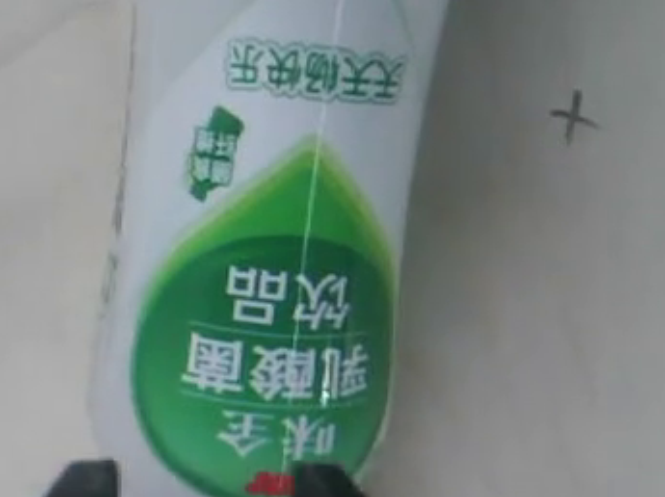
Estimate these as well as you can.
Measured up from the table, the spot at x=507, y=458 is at 0 mm.
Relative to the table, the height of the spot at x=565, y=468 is 0 mm.
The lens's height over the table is 212 mm.
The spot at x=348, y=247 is 50 mm above the table.
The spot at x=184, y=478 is 64 mm above the table.
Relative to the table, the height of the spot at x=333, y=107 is 54 mm.
